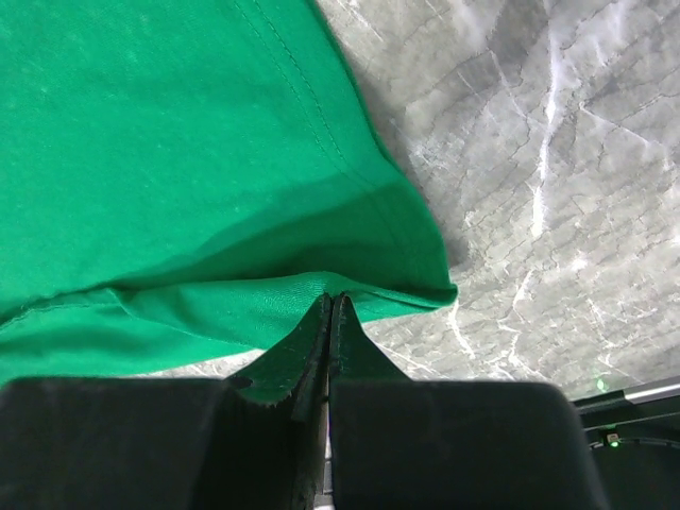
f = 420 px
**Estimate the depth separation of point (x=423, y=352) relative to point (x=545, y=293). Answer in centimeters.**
5.8

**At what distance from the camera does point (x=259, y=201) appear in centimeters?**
18.0

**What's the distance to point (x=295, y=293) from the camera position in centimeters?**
18.7

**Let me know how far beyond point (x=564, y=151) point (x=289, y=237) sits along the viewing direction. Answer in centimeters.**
4.9

